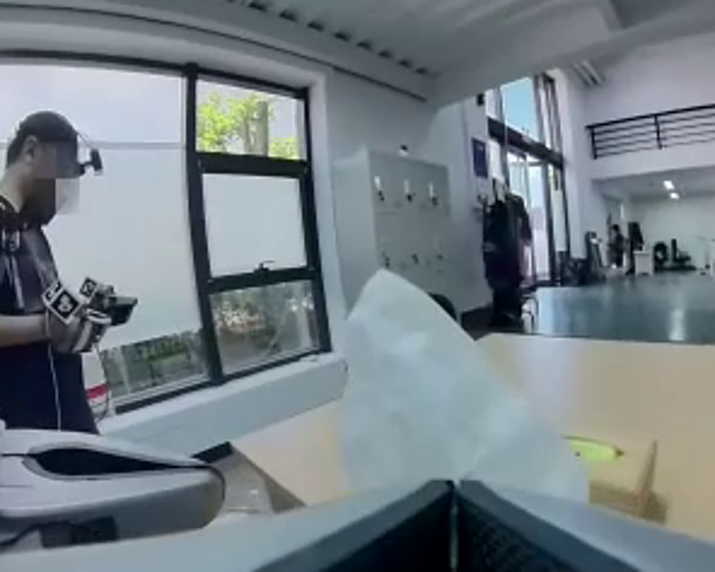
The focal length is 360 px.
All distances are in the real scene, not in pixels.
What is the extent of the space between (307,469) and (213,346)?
201.5cm

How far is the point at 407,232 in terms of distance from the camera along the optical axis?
2517 mm

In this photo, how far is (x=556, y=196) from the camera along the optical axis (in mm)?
4367

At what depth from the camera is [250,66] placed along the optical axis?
2.32 m

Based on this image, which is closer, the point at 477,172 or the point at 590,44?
the point at 590,44

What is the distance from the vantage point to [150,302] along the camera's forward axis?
2203 millimetres

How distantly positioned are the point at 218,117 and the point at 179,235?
822 millimetres

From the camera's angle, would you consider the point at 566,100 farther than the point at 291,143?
Yes

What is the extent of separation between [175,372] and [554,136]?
199.27 inches

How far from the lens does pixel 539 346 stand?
1.04 m

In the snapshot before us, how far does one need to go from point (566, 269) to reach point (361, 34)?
12.278 feet

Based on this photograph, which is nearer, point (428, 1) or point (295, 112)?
point (428, 1)

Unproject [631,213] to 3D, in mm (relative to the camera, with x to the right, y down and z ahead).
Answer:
(3693, -1064, 4028)

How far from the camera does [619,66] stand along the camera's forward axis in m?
3.42

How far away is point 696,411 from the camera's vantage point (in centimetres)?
43.9

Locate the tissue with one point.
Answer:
(433,392)

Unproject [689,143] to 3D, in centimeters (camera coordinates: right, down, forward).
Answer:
(373.7, -177.5, 295.9)

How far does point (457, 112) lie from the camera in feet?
11.69
